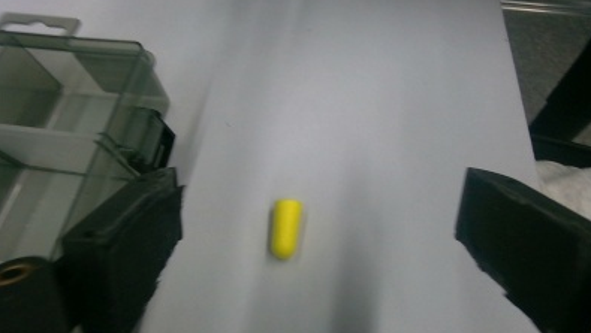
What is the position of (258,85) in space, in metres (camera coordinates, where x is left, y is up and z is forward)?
(0.021, 0.046, 0.183)

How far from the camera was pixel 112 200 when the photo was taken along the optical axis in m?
0.072

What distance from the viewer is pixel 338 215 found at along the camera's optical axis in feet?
0.501

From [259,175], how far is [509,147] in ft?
0.426

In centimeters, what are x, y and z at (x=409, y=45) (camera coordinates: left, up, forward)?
(-6.9, 7.4, 19.6)

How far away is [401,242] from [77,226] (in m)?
0.127

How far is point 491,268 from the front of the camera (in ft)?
0.267

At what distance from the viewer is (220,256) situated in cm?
14.5

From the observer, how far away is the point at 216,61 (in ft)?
0.625

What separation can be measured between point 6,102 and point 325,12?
178 mm

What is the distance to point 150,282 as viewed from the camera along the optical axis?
0.244 ft

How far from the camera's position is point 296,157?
0.165 metres

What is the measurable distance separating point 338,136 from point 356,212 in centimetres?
4.1

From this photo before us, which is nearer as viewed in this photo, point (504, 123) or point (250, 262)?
point (250, 262)

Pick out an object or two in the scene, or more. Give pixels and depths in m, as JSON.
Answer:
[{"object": "small yellow plug", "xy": [286, 227], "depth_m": 0.140}]

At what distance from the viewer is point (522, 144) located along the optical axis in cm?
17.0

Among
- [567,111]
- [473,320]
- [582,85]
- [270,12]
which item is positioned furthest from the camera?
[567,111]

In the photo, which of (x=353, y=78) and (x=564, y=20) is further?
(x=564, y=20)
